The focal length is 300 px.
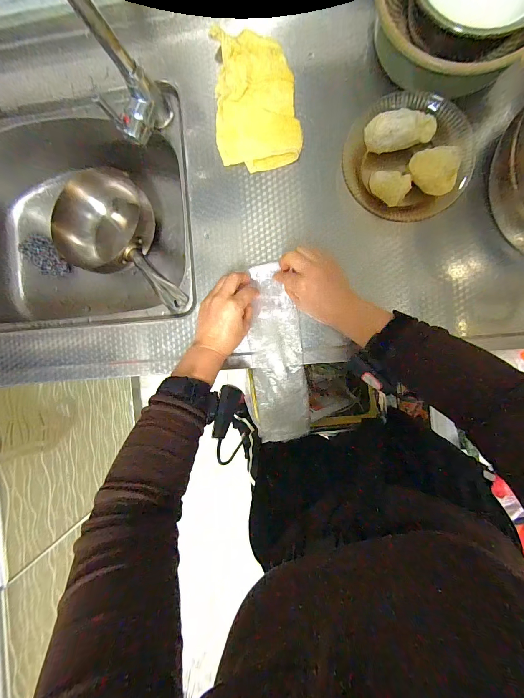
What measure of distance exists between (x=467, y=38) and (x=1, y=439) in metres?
1.099

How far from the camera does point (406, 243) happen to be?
658 mm

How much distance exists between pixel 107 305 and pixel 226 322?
17.05 inches

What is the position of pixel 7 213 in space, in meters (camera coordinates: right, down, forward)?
(-0.586, -0.314, 0.701)

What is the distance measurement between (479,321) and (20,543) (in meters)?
1.182

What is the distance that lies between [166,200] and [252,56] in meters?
0.327

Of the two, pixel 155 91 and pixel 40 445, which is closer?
pixel 155 91

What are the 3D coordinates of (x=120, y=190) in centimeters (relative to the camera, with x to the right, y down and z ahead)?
(-31.4, -35.3, 66.9)

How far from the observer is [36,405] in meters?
0.794

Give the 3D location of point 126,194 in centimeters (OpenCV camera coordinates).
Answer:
(-30.2, -34.8, 67.6)

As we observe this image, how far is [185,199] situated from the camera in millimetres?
514

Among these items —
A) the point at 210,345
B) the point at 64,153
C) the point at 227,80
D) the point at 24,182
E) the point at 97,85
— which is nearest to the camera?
the point at 210,345

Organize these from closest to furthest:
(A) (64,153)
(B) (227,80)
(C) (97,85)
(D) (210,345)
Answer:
(D) (210,345) → (B) (227,80) → (C) (97,85) → (A) (64,153)

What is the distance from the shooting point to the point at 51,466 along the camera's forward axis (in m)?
0.825

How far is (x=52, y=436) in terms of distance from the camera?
0.840 meters

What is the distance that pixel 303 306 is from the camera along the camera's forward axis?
424 millimetres

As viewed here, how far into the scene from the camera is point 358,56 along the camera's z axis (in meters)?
0.477

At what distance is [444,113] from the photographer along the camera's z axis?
0.439 metres

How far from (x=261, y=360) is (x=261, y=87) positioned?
429 mm

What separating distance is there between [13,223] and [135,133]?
0.450m

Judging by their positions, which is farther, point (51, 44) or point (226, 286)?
point (51, 44)

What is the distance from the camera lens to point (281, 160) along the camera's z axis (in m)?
0.477
